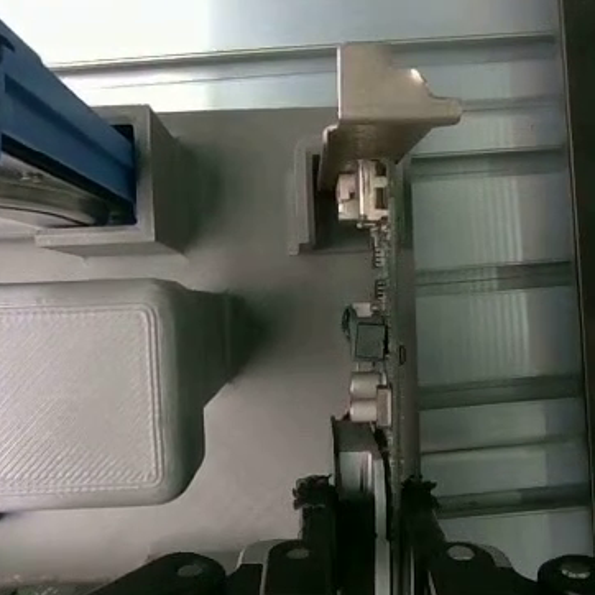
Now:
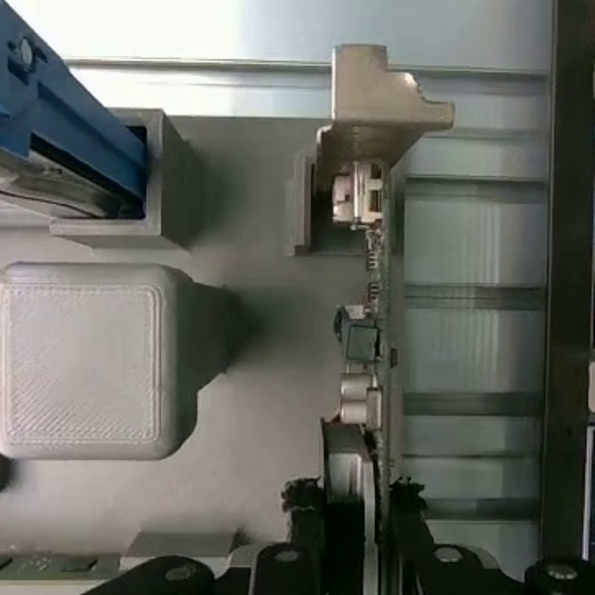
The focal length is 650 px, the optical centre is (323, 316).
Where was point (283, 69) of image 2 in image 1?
[272, 53]
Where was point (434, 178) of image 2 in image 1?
[442, 156]
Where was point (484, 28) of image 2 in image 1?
out of view
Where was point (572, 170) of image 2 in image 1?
[592, 132]
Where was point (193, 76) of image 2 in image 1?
[177, 69]
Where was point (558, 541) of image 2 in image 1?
out of view
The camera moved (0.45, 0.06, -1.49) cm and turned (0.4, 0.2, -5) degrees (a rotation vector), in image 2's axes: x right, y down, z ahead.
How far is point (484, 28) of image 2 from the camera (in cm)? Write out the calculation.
In image 1: out of view, so can't triangulate
Depth by eye: about 23.7 cm
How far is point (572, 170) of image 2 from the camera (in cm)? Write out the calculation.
In image 1: (592, 132)
Lens distortion: small
Corrected for the turn = (592, 132) rotated by (-0.4, -0.2, 5) degrees = (604, 161)
Parallax in x = 604 - 572 = 32 px
Pixels from centre = 604 - 323 = 281 px
Depth = (focal length * move right - pixels from centre * move ahead) / parallax = (650 * 0.45 - 281 * (-1.49)) / 32 = (292.5 - (-418.69)) / 32 = 711.19 / 32 = 22.2 cm
